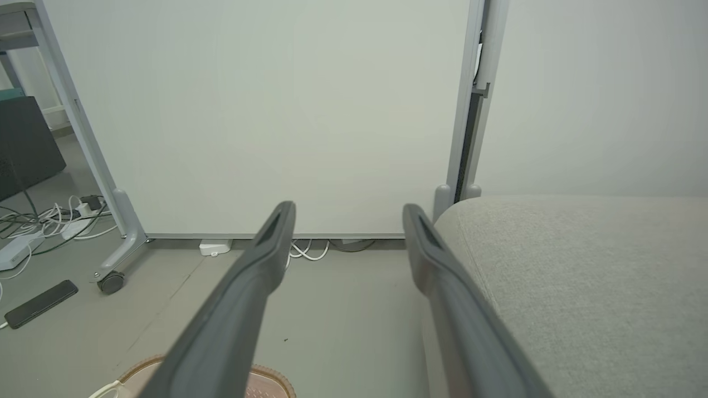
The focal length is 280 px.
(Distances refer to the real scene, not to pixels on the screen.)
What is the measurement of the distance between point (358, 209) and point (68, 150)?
2.55 meters

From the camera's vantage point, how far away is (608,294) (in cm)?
25.1

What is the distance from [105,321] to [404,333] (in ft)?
2.44

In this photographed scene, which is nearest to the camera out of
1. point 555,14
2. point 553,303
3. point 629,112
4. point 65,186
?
point 553,303

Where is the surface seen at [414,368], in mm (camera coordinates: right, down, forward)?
(123, 344, 549)

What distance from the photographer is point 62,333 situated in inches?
24.49

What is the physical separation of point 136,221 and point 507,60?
1.11 m

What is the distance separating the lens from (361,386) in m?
0.52

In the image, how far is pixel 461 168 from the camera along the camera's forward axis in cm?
72.7

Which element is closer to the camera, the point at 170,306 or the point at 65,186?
the point at 170,306

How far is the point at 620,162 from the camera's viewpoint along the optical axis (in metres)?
0.66

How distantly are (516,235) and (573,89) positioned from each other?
471mm

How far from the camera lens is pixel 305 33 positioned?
1.872ft

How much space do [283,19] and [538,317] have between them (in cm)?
65.8

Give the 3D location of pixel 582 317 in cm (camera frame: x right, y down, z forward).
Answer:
(20.3, 10.6, 23.6)

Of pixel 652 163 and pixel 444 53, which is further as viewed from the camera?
pixel 652 163

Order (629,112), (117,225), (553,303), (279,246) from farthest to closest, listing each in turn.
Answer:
1. (117,225)
2. (629,112)
3. (553,303)
4. (279,246)

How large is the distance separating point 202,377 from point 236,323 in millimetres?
13

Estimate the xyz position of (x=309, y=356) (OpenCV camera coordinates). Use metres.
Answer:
(-0.094, 0.335, 0.577)

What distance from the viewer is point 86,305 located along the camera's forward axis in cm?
70.1

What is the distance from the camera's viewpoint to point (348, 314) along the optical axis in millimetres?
668

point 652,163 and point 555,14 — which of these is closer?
point 555,14

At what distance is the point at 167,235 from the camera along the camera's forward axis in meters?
0.86
